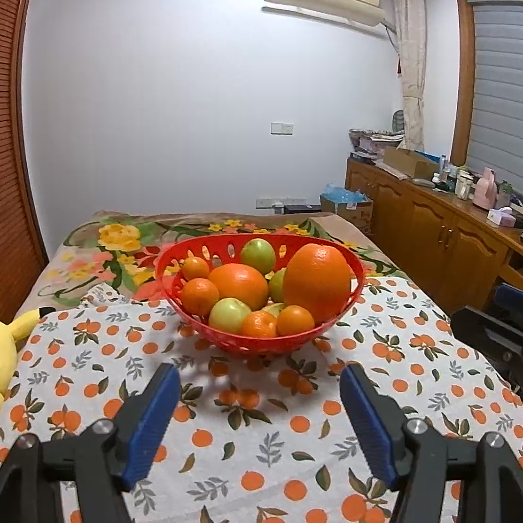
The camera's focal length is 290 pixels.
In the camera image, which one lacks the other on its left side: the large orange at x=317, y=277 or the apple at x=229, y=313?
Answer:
The apple
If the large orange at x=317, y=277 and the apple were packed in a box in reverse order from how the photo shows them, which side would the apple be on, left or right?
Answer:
Right
